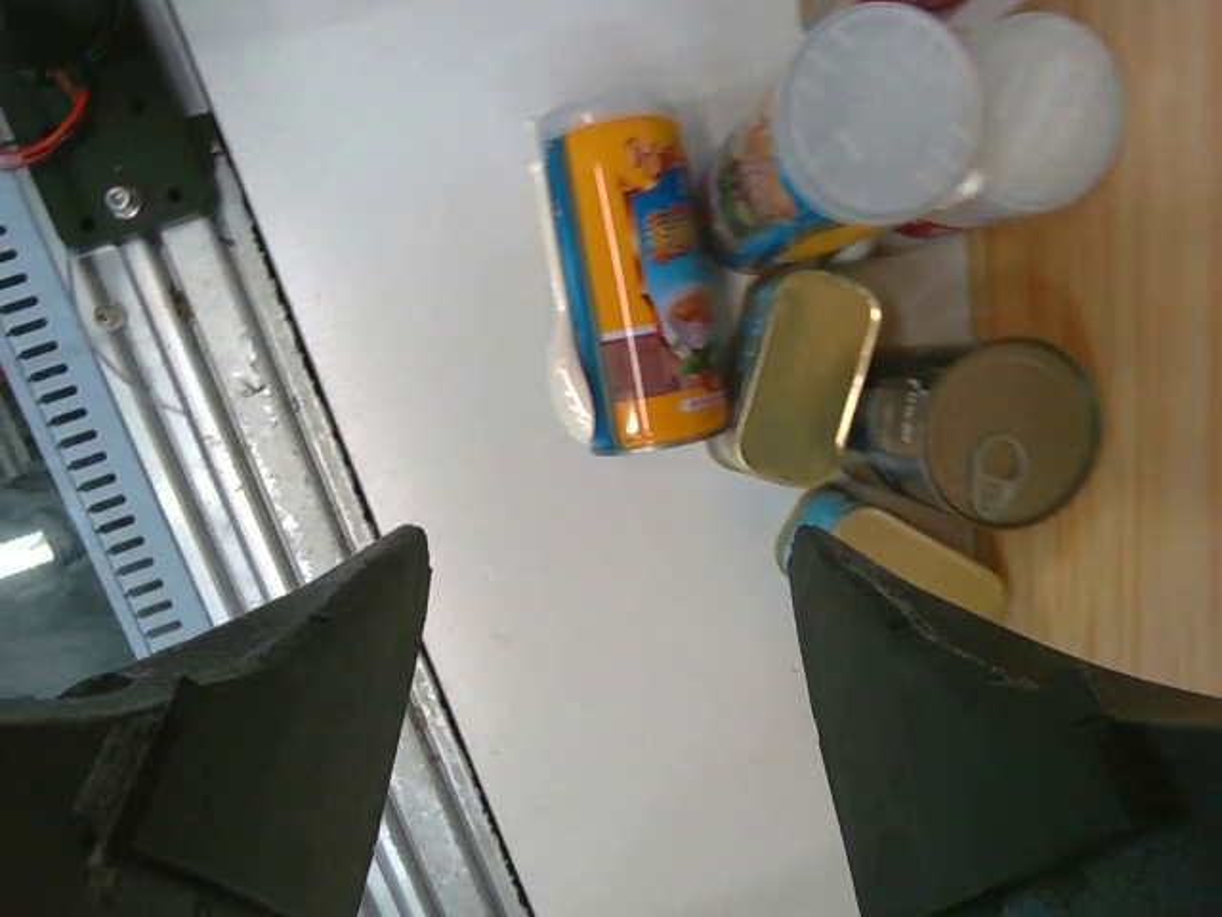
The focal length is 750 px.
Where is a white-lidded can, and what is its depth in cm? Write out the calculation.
Position in the image: (863, 142)
Edges: (799, 51), (873, 231)
Size in pixels = √((873 - 799)² + (231 - 51)²) = 195 px
Physical size ≈ 6.0 cm
Distance from the camera = focal length · physical size / size in pixels = 750 · 6.0 / 195 = 23.1 cm
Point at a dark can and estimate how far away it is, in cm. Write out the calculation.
Position in the image: (982, 430)
Edges: (946, 507), (1013, 338)
Size in pixels = √((1013 - 946)² + (507 - 338)²) = 182 px
Physical size ≈ 6.9 cm
Distance from the camera = focal length · physical size / size in pixels = 750 · 6.9 / 182 = 28.4 cm
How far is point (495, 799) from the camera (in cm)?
38.8
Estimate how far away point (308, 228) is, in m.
0.349
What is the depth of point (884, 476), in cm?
32.3
